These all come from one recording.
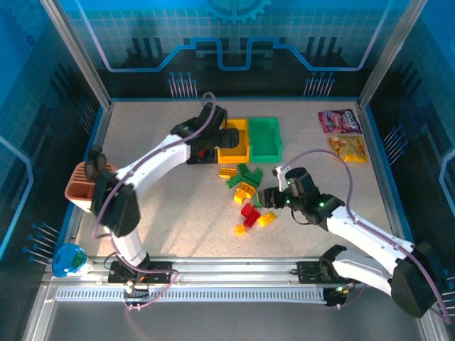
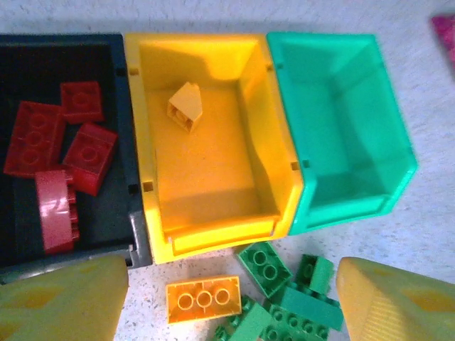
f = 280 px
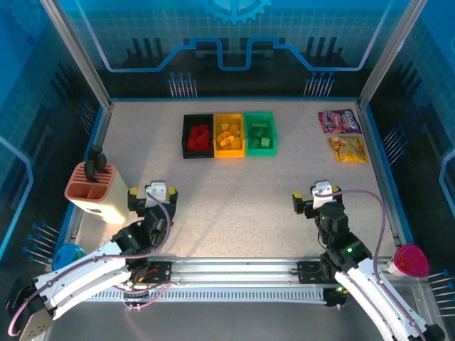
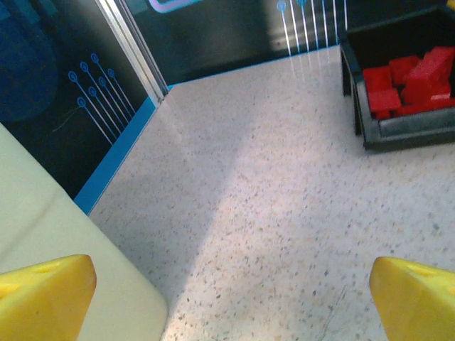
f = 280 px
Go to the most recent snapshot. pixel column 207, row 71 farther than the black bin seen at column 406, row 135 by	0.382 m.
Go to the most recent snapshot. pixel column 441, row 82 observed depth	0.293 m.
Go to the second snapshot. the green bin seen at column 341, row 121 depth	0.324 m.
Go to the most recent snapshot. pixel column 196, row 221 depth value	0.307 m.
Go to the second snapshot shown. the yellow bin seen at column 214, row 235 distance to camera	0.232 m.
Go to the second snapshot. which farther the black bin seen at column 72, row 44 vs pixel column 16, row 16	Pixel column 16, row 16.
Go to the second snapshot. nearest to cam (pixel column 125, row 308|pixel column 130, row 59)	Pixel column 130, row 59.
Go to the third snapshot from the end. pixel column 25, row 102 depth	0.234 m.
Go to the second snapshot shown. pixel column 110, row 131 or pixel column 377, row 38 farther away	Pixel column 377, row 38.
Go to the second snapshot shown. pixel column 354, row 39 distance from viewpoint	0.271 m.
